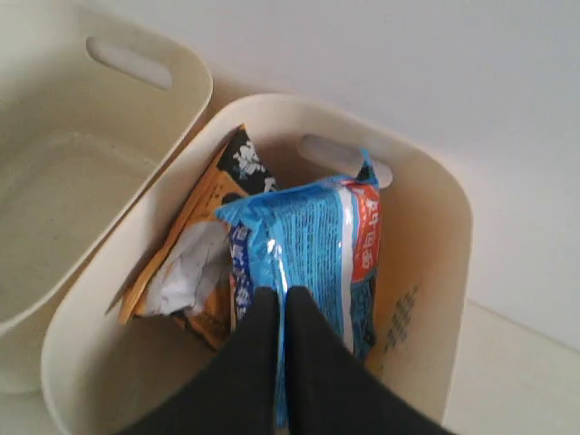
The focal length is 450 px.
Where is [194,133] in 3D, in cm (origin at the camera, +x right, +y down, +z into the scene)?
(-6.1, -4.2, 28.9)

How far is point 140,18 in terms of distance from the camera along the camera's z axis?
31.7 centimetres

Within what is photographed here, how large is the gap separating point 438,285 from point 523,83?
0.401 ft

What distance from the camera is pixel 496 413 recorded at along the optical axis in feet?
1.150

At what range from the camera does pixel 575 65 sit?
0.735 ft

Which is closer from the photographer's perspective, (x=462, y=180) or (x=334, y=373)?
(x=334, y=373)

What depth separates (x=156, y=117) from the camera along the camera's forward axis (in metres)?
0.381

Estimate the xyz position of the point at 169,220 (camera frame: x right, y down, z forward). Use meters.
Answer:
(-0.072, 0.013, 0.273)

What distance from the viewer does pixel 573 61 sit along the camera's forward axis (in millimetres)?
223

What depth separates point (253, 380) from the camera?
7.4cm

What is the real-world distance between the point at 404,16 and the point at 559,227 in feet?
0.590

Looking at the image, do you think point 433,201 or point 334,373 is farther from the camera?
point 433,201

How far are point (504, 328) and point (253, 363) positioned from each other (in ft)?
1.251

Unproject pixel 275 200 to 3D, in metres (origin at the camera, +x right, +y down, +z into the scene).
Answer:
(-0.007, 0.001, 0.231)

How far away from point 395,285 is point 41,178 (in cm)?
31.2

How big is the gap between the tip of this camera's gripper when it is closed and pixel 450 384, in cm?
13.0

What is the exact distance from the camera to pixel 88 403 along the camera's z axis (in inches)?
7.86

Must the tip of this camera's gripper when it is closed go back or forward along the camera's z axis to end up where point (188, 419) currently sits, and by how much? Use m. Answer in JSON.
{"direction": "back", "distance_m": 0.058}

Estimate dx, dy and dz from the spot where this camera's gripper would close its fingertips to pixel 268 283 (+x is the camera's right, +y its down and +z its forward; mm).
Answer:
(-9, 10, 104)

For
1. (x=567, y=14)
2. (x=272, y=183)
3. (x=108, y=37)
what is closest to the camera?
(x=567, y=14)

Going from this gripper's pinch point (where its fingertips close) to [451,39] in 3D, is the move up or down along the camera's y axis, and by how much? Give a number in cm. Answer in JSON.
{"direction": "up", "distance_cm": 11.7}

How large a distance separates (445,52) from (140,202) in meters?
0.182

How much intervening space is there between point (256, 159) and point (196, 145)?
0.139 feet

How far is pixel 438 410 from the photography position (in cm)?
20.5

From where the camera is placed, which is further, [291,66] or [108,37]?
[108,37]

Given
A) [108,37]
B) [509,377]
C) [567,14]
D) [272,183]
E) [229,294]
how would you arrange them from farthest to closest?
[509,377] → [108,37] → [272,183] → [229,294] → [567,14]

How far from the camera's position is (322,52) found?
0.908ft
